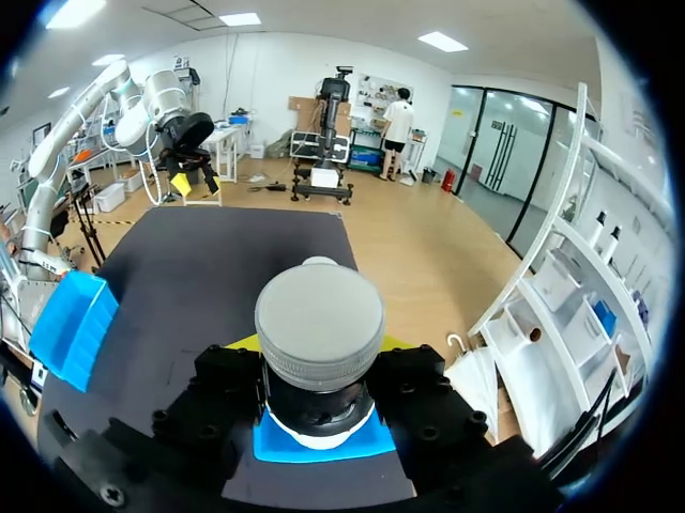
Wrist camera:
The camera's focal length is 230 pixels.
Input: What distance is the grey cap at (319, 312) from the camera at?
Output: Roughly 6.1 cm.
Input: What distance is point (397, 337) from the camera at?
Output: Roughly 128.5 cm.
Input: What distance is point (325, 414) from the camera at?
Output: Roughly 7.9 cm.
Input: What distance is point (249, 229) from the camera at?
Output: Roughly 59.9 cm.
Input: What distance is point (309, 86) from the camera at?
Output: Roughly 318.7 cm.
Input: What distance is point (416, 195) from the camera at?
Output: Roughly 324.6 cm.
